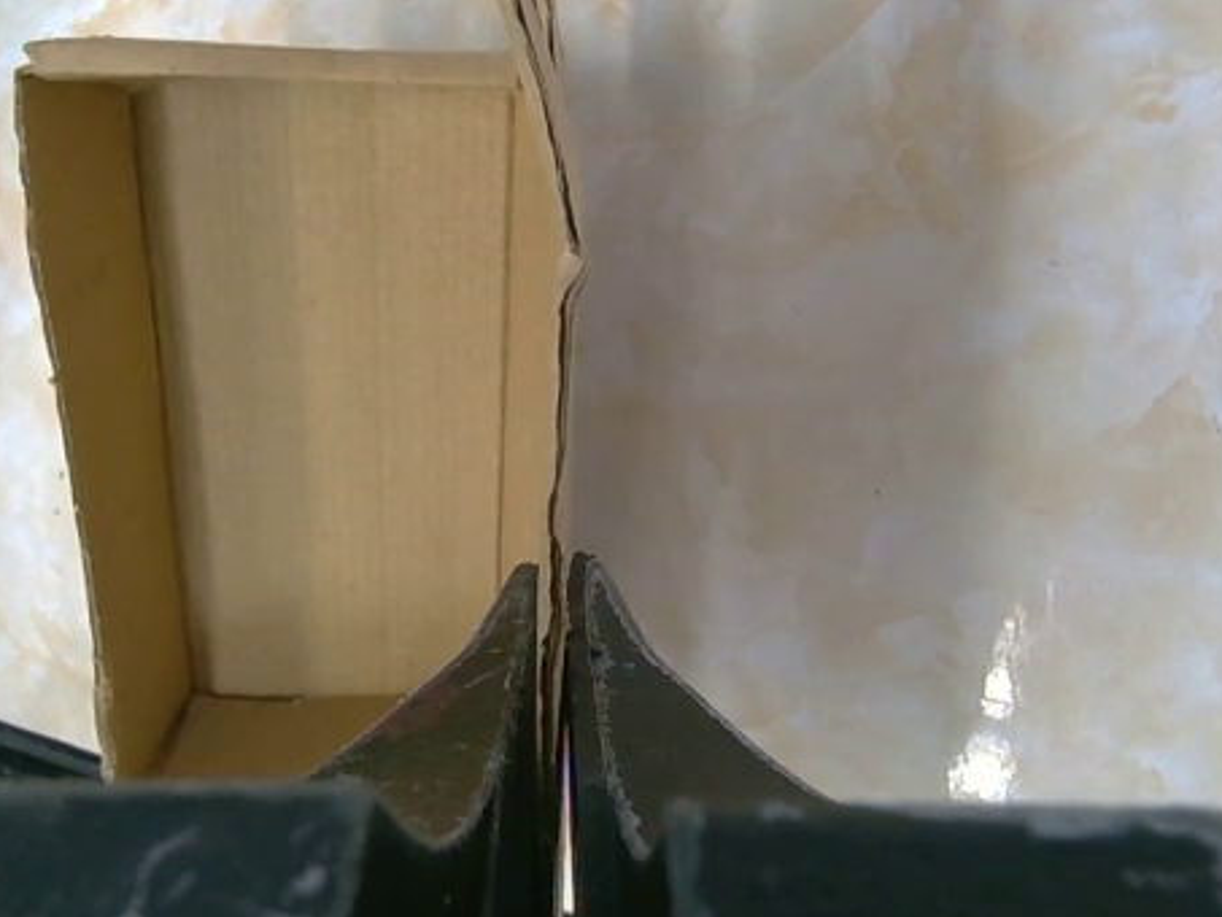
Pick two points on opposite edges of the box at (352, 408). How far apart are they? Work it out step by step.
Physical span ~ 11.6 cm
Opposite edges: (60, 408), (557, 408)
Span in pixels = 557 - 60 = 497 px
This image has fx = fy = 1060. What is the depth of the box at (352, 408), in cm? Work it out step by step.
Distance = focal length * physical span / span in pixels = 1060 * 11.6 / 497 = 24.7 cm
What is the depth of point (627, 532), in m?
0.279
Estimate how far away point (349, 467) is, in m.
0.276
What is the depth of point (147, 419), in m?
0.252
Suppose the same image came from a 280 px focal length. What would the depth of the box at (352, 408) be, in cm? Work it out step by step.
Distance = focal length * physical span / span in pixels = 280 * 11.6 / 497 = 6.5 cm
